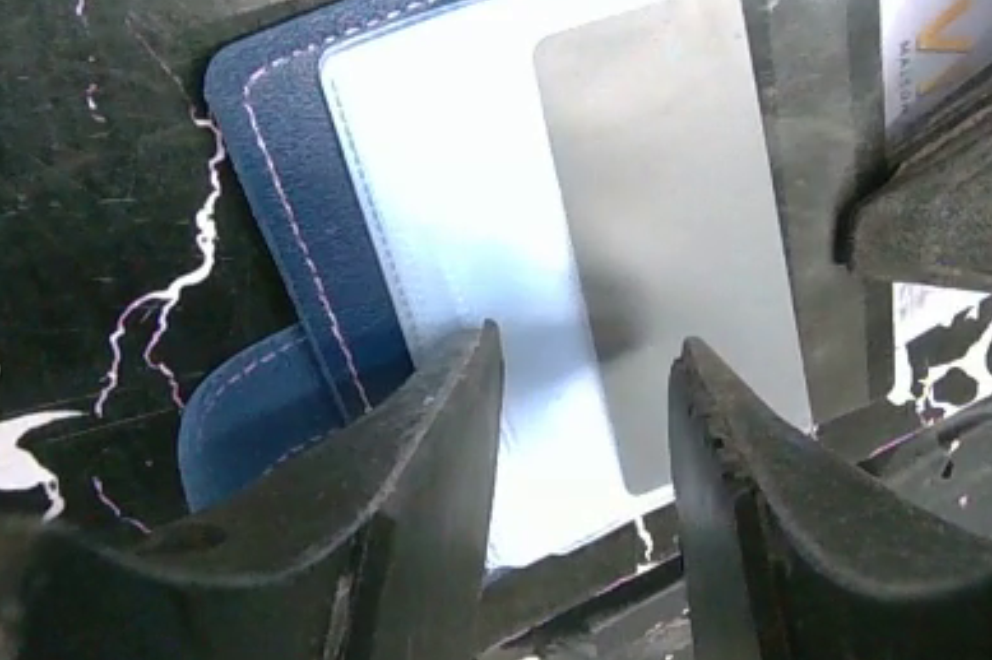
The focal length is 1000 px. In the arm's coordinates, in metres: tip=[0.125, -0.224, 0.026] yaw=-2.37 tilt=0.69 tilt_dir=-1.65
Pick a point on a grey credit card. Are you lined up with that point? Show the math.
Grey credit card: at (661, 212)
Going straight down, the gripper lands at: (551, 333)
Gap right in the image: about 0.019 m
Gap up in the image: about 0.017 m
Image right, in the arm's axes = (cos(yaw), sin(yaw)) = (cos(-2.37), sin(-2.37)) = (-0.717, -0.697)
Image up, in the arm's axes = (-sin(yaw), cos(yaw)) = (0.697, -0.717)
Move = gap right * image right + gap up * image up = 0.019 * (-0.717, -0.697) + 0.017 * (0.697, -0.717) = (-0.002, -0.025) m
Goal = tip + move = (0.125, -0.224) + (-0.002, -0.025) = (0.123, -0.249) m
Length of the move = sqrt((-0.002)^2 + (-0.025)^2) = 0.025 m
Lined up (within 0.02 m)? 0.025 >= 0.02, so no
